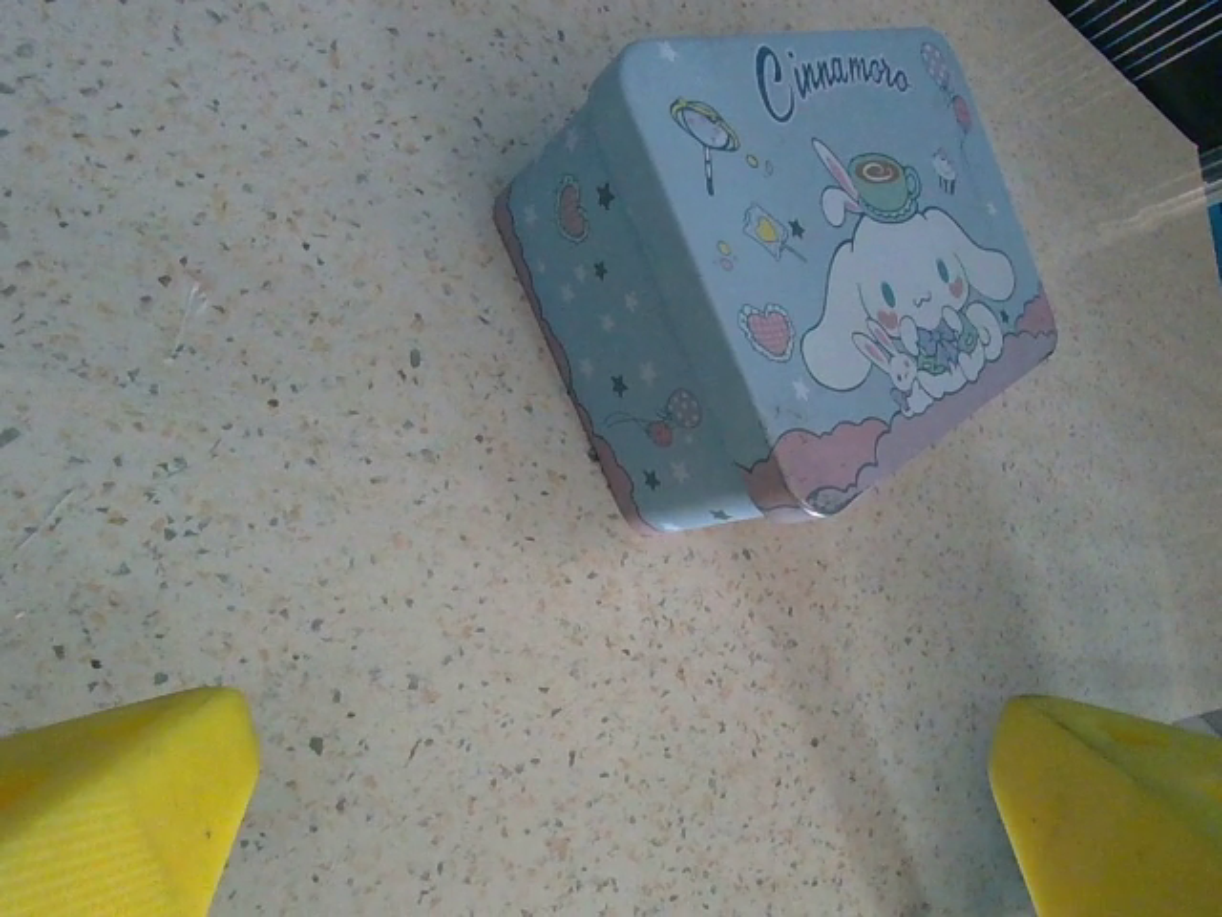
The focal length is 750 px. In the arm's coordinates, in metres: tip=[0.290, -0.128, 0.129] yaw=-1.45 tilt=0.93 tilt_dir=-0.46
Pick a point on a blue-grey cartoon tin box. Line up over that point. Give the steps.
Blue-grey cartoon tin box: at (802, 268)
Where the gripper would land: (348, 692)
Error right in the picture ≈ 0.088 m
Error up in the picture ≈ 0.111 m
Picture right, in the arm's axes = (cos(yaw), sin(yaw)) = (cos(-1.45), sin(-1.45)) = (0.121, -0.993)
Picture up, in the arm's axes = (-sin(yaw), cos(yaw)) = (0.993, 0.121)
Move = error right × picture right + error up × picture up = 0.088 × (0.121, -0.993) + 0.111 × (0.993, 0.121) = (0.121, -0.074) m
Target = tip + move = (0.290, -0.128) + (0.121, -0.074) = (0.411, -0.202) m
Length of the move = √(0.121² + (-0.074)²) = 0.142 m
Already lined up (within 0.02 m)? 0.142 ≥ 0.02, so no
